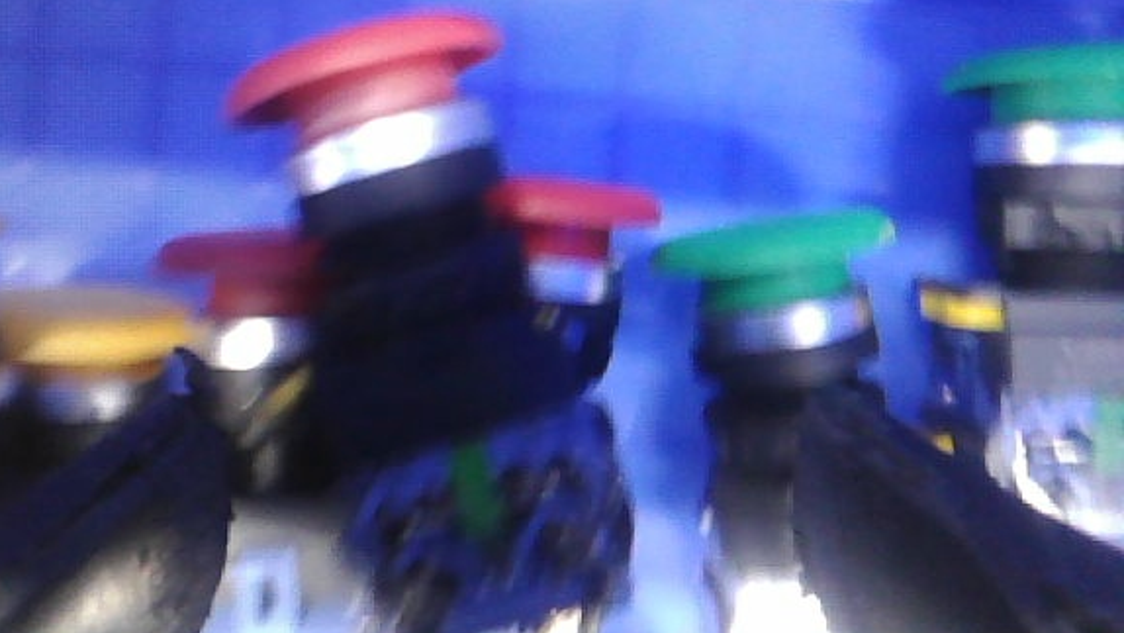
> If the photo were rotated 180 degrees, would the yellow button seen at (81, 328) be to the left or right of the red button seen at (265, 273)?
right
> If columns are counted from the image's right edge, is the red button seen at (265, 273)'s column number minus the yellow button seen at (81, 328)'s negative or positive?
negative
